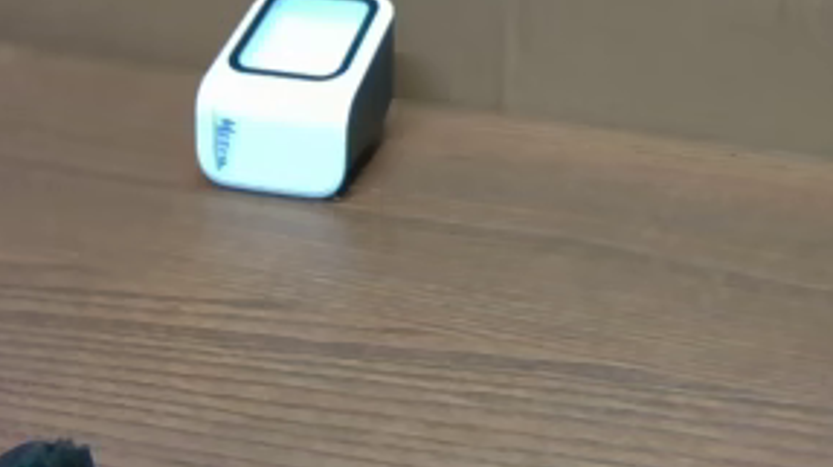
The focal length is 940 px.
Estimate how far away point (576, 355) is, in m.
0.42
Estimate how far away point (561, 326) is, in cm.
43.7
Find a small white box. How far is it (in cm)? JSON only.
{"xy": [294, 97], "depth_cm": 51.7}
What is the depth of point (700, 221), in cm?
53.3
